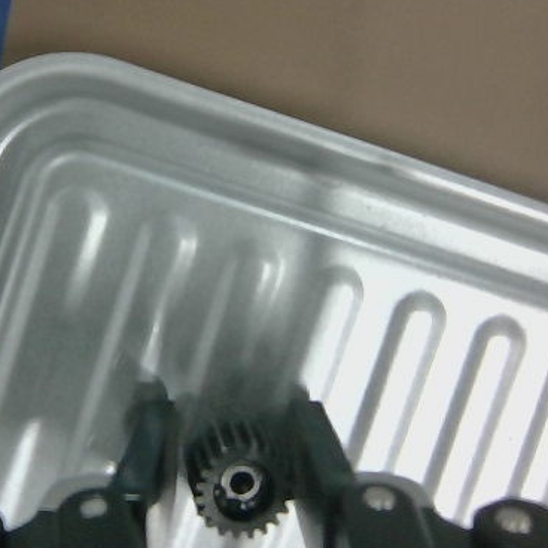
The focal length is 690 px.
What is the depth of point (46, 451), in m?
0.151
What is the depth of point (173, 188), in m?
0.150
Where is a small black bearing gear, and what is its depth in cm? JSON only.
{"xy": [237, 471], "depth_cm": 14.7}
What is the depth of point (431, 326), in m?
0.158
